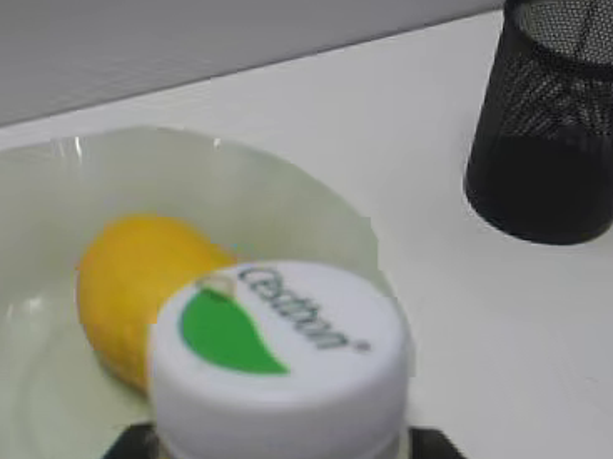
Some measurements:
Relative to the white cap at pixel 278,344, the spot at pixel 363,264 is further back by 230 millimetres.
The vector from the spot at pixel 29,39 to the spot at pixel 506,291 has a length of 272 millimetres.
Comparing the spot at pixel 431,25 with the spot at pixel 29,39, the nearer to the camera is the spot at pixel 29,39.
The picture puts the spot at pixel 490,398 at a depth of 339 millimetres.
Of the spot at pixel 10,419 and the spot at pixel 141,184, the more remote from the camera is the spot at pixel 141,184.
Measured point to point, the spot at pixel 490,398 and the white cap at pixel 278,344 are 266 millimetres apart.
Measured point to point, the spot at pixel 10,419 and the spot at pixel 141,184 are 115 millimetres apart.
